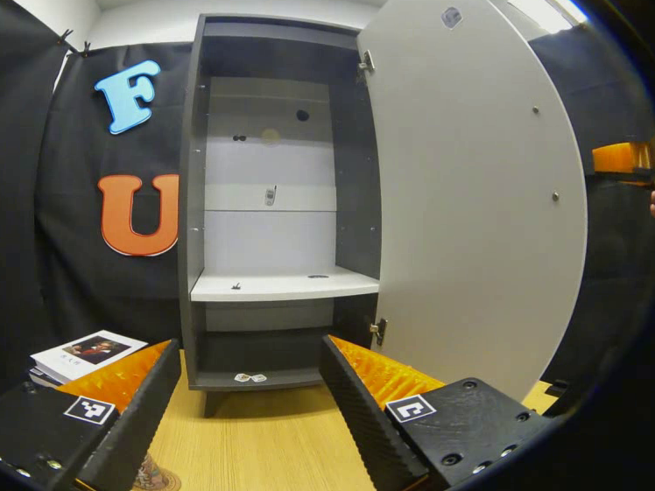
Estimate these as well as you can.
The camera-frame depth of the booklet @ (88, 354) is 0.397 m.
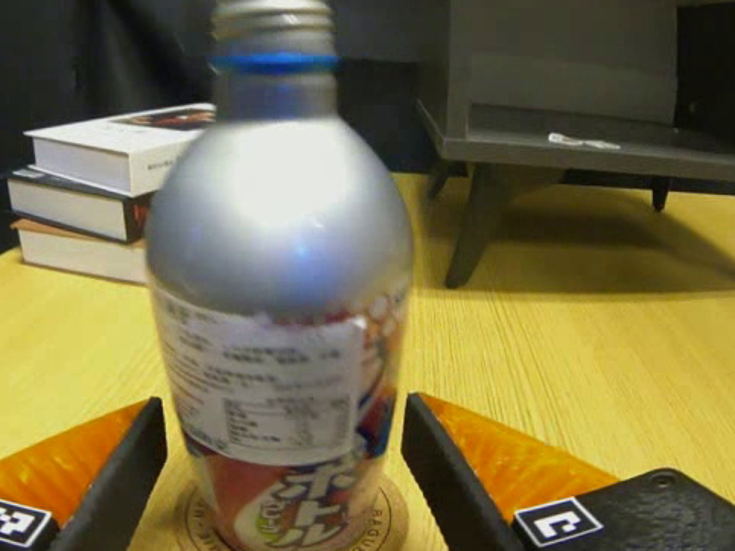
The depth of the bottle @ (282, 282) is 0.088 m.
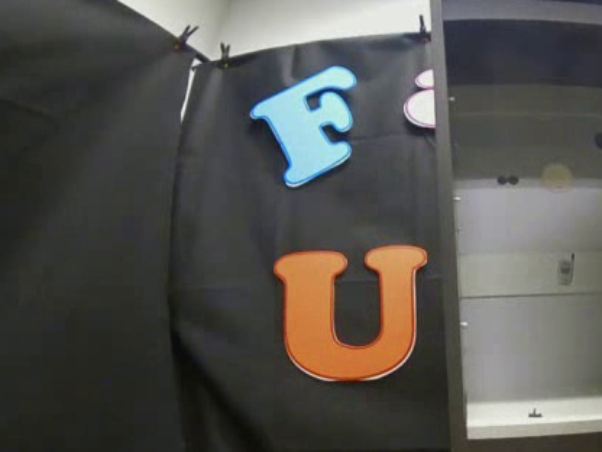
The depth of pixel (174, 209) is 1.058 m.
